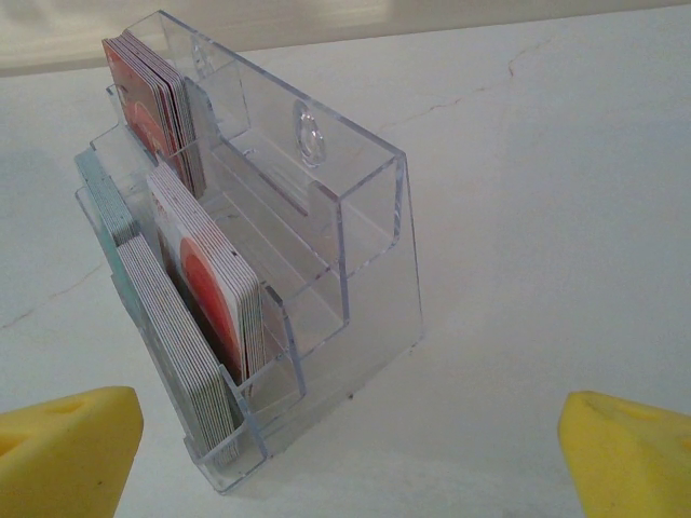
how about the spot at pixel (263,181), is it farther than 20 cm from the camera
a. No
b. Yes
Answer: a.
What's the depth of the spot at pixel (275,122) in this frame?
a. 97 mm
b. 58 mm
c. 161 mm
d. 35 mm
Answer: c.
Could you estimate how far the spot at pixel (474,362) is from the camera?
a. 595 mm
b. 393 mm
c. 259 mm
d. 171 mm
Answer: d.
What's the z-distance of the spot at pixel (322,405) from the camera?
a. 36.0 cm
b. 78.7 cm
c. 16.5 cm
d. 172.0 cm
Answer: c.
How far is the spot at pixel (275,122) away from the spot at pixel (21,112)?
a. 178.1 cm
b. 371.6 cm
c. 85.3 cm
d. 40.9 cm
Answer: d.
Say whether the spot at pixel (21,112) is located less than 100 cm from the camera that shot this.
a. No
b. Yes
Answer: b.
